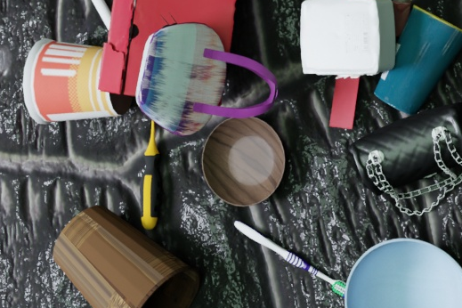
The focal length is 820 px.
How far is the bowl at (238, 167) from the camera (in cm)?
109.7
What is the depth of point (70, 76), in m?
1.113
